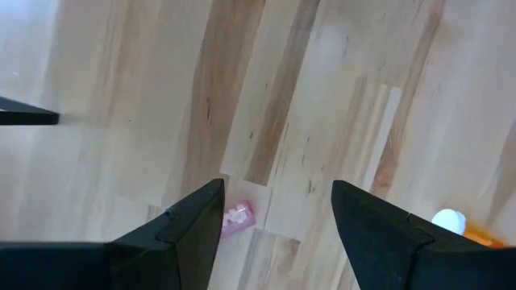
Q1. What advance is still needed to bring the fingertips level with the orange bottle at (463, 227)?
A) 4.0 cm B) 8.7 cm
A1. B) 8.7 cm

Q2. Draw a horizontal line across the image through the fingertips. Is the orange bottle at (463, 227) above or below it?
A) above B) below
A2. B) below

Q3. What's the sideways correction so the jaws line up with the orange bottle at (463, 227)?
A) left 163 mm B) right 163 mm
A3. B) right 163 mm

